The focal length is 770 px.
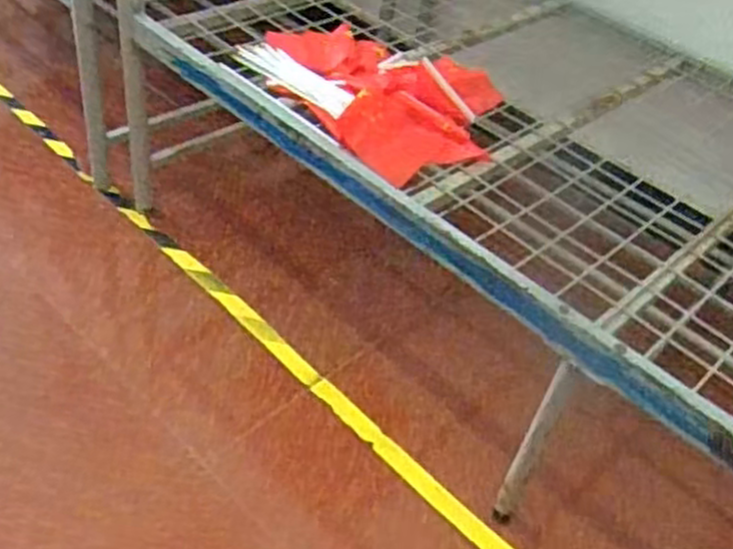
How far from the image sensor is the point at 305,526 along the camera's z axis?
1.174 metres

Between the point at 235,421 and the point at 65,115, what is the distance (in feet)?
5.509

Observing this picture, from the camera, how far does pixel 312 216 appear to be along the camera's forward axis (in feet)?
5.696

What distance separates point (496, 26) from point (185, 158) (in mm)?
732

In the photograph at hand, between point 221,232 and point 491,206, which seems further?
point 221,232

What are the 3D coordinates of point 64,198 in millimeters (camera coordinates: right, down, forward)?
(-663, -166, 1679)

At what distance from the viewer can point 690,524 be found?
1277mm

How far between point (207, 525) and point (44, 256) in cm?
72.2

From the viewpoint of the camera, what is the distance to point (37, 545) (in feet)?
3.553

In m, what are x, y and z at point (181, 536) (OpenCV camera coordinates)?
(-0.274, 0.388, 1.135)

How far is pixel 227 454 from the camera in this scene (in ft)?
4.090

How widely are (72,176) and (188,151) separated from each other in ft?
0.893

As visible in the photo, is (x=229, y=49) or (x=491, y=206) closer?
(x=491, y=206)

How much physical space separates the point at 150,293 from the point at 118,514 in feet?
1.658

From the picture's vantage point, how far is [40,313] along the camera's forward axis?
144.3 cm

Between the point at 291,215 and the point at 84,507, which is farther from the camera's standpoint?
the point at 291,215

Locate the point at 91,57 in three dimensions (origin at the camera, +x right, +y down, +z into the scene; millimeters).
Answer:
(-556, -439, 1548)

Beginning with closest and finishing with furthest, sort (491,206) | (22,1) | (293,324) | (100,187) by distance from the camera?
(491,206) → (293,324) → (100,187) → (22,1)

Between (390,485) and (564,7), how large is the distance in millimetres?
1155

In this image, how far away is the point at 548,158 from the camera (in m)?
1.253

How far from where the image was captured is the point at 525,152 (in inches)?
49.16

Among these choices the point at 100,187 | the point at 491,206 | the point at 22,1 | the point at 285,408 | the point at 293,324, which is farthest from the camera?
the point at 22,1

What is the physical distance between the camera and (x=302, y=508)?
3.921ft
